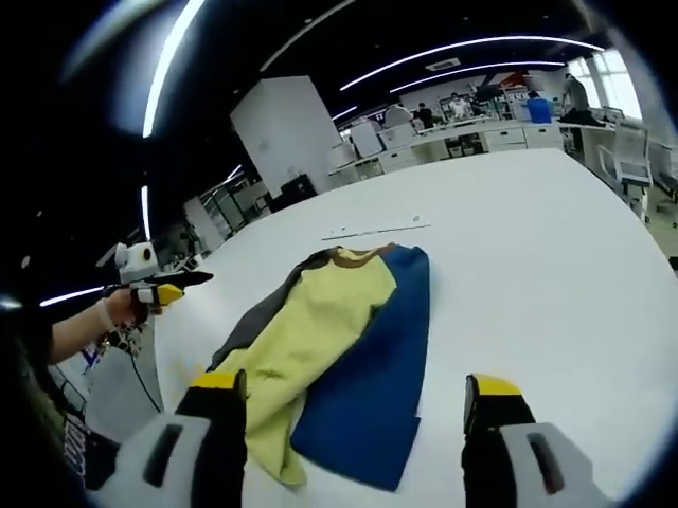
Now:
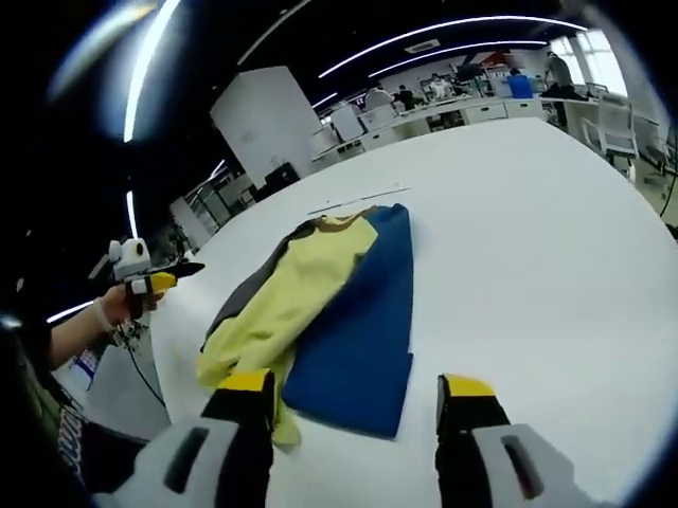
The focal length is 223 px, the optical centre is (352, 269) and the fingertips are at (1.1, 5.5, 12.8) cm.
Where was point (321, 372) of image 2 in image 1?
[331, 424]
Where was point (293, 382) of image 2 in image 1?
[302, 429]
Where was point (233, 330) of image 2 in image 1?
[242, 364]
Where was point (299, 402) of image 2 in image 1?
[307, 449]
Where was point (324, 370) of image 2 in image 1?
[334, 424]
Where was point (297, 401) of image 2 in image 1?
[305, 448]
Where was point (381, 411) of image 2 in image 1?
[385, 466]
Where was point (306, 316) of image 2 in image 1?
[318, 364]
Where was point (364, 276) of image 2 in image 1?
[380, 331]
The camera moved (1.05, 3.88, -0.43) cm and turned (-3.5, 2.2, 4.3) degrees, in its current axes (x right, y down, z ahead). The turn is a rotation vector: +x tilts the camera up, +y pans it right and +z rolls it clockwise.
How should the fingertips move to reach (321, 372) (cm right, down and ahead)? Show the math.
Same point in image 1: (331, 424)
Lens distortion: too large to triangulate
Estimated depth ≈ 16.6 cm
Right of the camera ≈ -2.5 cm
Down from the camera ≈ 8.3 cm
From the fingertips = (right, down, depth) − fingertips = (-2.5, 8.3, 16.6) − (1.1, 5.5, 12.8) = (-3.6, 2.8, 3.8) cm
Between the fingers? no
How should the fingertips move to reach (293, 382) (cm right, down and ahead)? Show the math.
Same point in image 1: (302, 429)
Lens distortion: too large to triangulate
Estimated depth ≈ 16.5 cm
Right of the camera ≈ -4.9 cm
Down from the camera ≈ 9.4 cm
From the fingertips = (right, down, depth) − fingertips = (-4.9, 9.4, 16.5) − (1.1, 5.5, 12.8) = (-6.0, 3.9, 3.7) cm
Between the fingers? no
